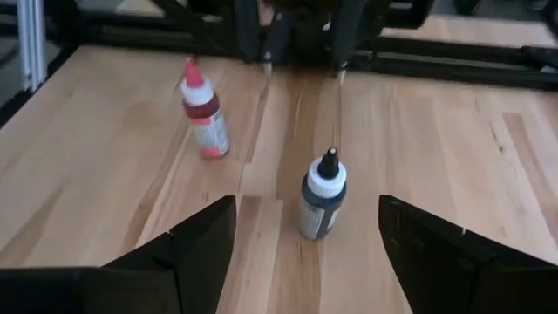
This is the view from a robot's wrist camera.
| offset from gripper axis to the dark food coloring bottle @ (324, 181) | right: 0.018 m and down: 0.031 m |
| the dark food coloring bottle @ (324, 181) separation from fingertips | 0.092 m |
